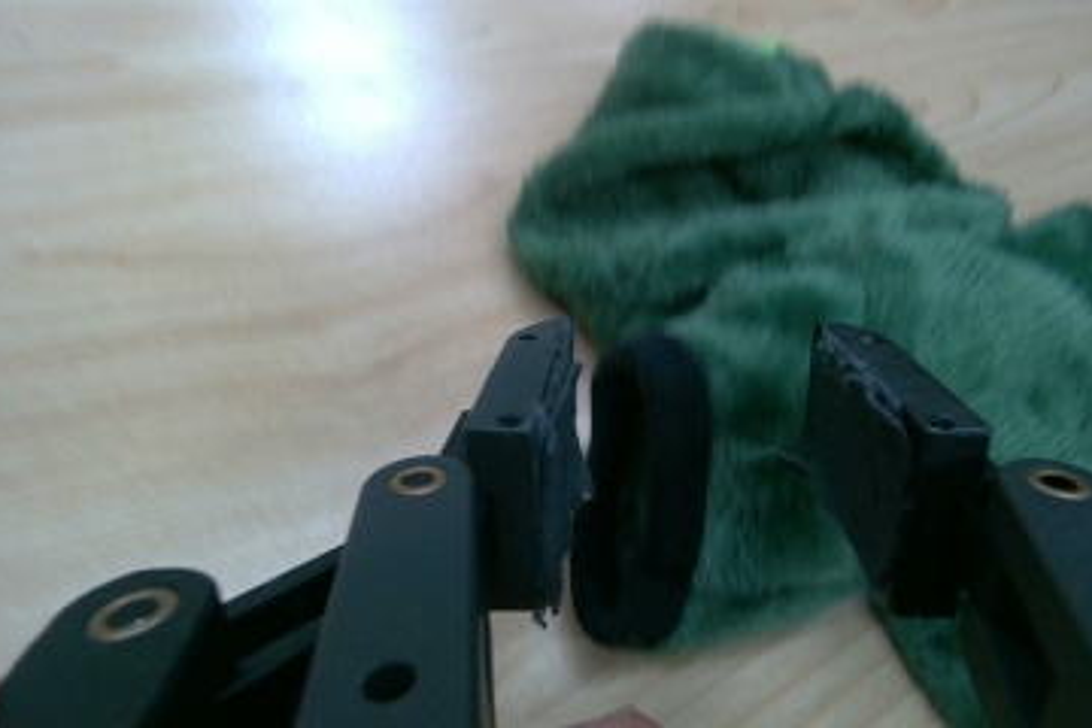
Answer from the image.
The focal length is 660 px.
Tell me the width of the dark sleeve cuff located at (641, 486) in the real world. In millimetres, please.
18
